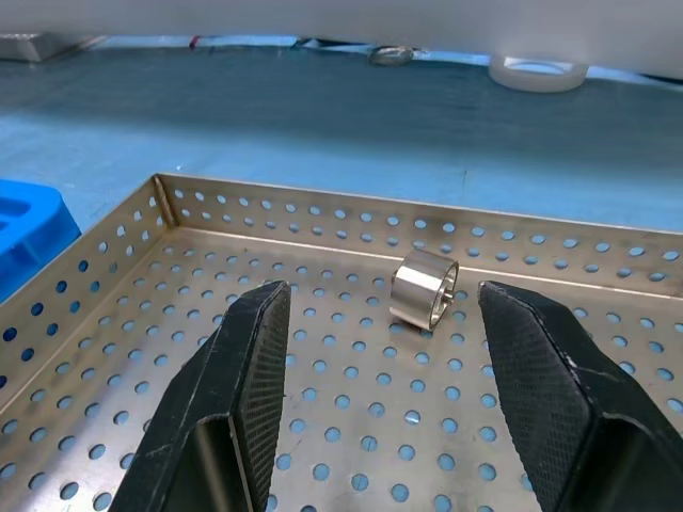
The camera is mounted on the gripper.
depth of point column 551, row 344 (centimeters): 7.0
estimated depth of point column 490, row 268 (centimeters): 23.6
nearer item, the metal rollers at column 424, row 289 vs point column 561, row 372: point column 561, row 372
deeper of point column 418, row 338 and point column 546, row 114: point column 546, row 114
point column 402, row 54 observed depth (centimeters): 48.8
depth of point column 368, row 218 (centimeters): 23.9
